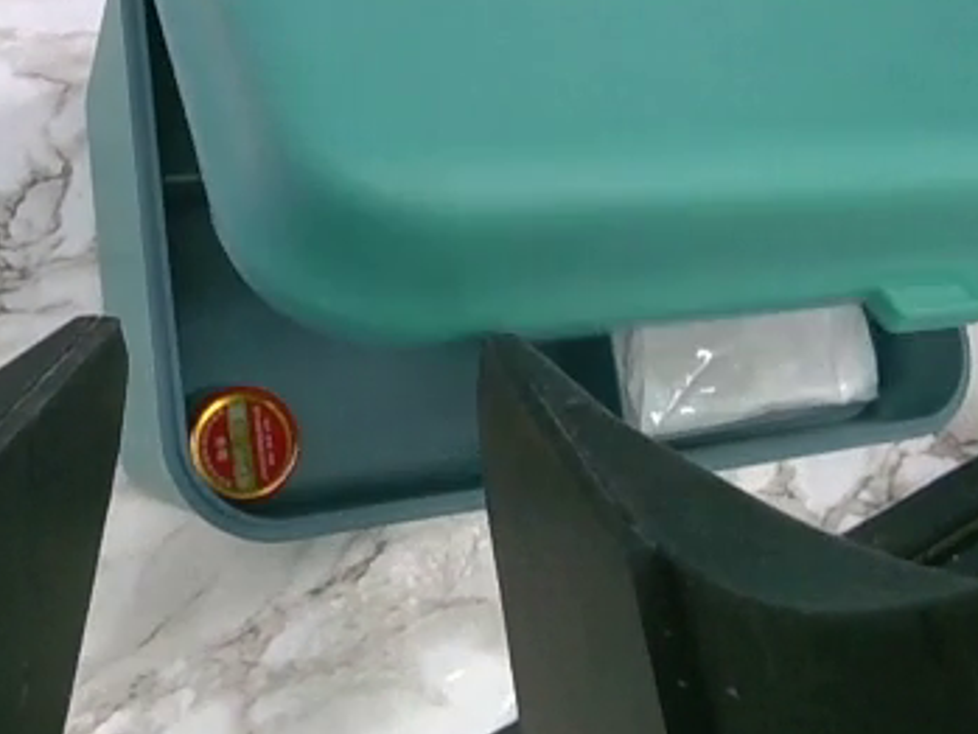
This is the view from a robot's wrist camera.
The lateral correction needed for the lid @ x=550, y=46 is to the right.
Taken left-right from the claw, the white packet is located 9.8 centimetres right.
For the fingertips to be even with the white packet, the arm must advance 6.4 centimetres.
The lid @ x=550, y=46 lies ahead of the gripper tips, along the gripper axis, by 4.9 centimetres.
